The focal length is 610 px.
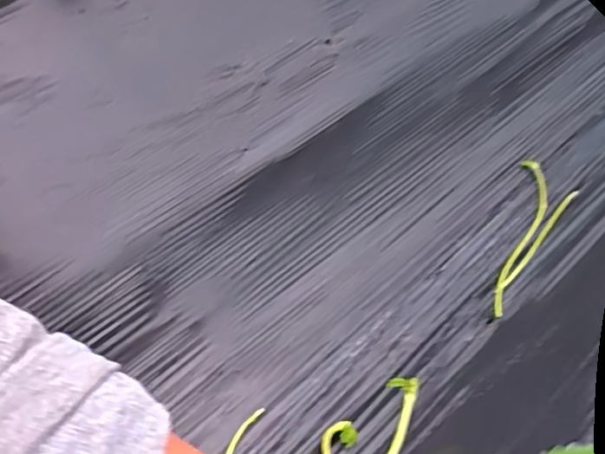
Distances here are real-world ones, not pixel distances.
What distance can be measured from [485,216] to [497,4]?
248 millimetres

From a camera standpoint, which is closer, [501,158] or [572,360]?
[572,360]

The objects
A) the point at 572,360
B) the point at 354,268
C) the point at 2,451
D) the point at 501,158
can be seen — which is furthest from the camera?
the point at 501,158

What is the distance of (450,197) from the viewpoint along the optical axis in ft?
2.046

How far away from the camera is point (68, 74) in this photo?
0.457m

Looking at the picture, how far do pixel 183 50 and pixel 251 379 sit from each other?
0.276 m

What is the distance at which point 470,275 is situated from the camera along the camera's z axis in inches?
22.51

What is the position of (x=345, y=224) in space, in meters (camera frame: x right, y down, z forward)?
(0.040, -0.002, 0.573)

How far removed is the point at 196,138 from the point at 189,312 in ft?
0.468

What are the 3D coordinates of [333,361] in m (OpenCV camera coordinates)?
(0.026, 0.116, 0.524)

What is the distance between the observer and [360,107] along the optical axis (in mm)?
579

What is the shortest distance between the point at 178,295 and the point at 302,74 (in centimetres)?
22.2

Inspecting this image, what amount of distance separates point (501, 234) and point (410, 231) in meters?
0.092

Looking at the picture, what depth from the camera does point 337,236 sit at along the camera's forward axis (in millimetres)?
568

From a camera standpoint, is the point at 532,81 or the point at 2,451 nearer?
the point at 2,451

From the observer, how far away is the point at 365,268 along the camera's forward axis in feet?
1.873

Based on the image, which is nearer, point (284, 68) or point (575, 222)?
point (284, 68)

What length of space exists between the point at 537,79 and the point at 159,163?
457 mm

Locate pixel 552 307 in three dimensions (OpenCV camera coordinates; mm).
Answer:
(203, 65, 493)

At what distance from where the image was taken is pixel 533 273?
55.8cm

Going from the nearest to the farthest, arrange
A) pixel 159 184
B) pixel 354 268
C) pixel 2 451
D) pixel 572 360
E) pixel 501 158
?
pixel 2 451
pixel 572 360
pixel 159 184
pixel 354 268
pixel 501 158

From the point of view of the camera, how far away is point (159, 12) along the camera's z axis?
490mm

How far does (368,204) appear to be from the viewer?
0.586m
